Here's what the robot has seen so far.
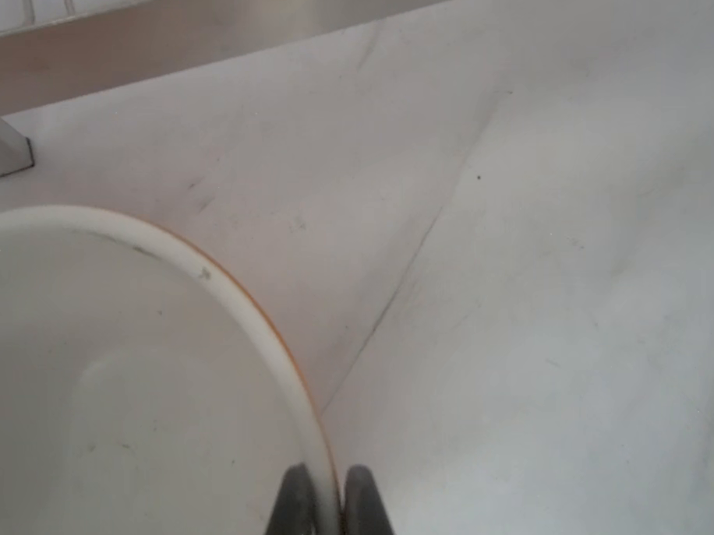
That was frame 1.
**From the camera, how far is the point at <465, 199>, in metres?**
~0.180 m.

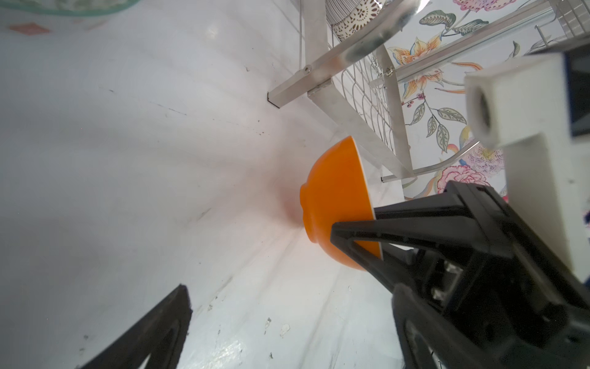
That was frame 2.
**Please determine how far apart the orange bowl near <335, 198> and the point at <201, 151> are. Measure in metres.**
~0.109 m.

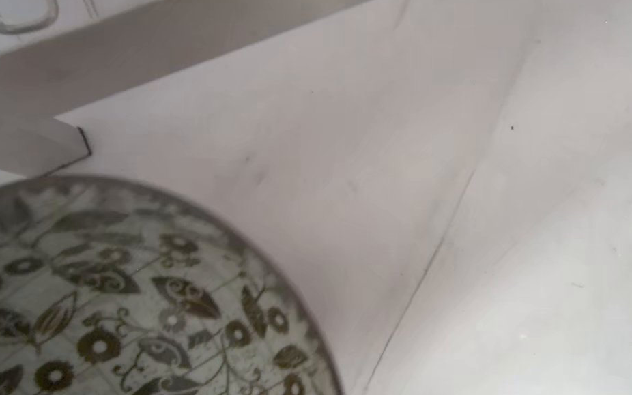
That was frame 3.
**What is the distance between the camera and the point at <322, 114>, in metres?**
~0.174 m.

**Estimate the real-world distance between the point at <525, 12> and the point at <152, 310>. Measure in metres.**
~0.162 m.

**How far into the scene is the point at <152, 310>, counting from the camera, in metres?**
~0.152 m.

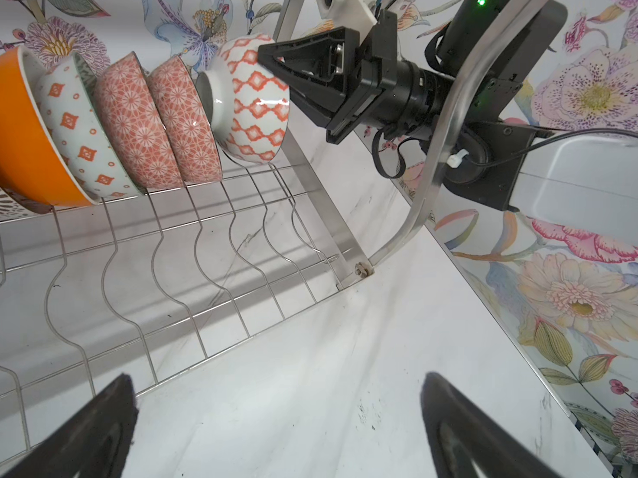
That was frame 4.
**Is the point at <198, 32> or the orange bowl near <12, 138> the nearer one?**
The orange bowl near <12, 138>.

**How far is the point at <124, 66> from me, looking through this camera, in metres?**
~0.177 m.

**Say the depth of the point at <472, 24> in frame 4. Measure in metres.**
~0.236 m.

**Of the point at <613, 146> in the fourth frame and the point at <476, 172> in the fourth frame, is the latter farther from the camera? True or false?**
True.

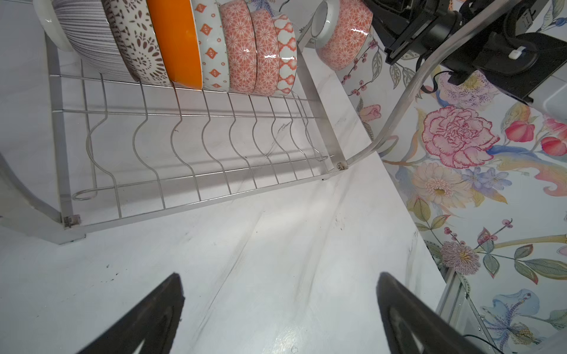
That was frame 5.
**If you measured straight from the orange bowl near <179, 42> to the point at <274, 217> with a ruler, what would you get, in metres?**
~0.251 m.

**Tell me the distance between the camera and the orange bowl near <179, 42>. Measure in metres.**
~0.215 m.

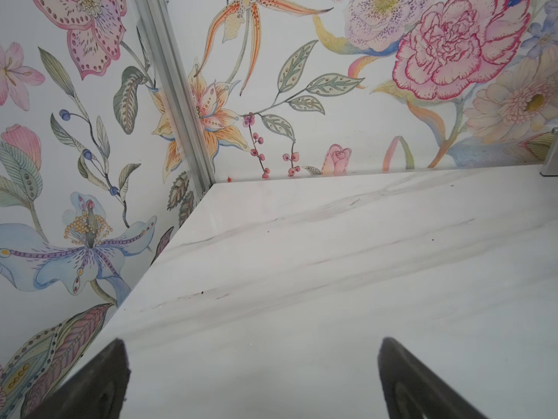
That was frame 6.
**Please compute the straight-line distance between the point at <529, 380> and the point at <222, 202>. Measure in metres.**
~0.390 m.

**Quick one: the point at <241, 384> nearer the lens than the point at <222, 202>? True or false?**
True.

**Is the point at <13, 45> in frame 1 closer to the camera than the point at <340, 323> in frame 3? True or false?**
True.

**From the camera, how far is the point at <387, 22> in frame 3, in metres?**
~0.174 m.

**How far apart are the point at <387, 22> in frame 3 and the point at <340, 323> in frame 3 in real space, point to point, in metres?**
~0.105 m.

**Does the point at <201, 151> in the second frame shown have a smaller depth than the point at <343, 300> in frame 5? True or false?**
True.

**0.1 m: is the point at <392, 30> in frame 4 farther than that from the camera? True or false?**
True.

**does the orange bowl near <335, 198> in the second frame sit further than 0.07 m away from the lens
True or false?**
True.

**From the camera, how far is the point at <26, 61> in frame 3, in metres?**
~0.117 m.

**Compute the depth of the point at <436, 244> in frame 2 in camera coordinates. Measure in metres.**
~0.112 m.

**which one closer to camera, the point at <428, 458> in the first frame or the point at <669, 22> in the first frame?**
The point at <428, 458> in the first frame.

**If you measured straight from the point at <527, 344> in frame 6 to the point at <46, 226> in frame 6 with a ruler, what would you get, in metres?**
~0.450 m.

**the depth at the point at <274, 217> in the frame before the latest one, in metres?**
~0.328 m.

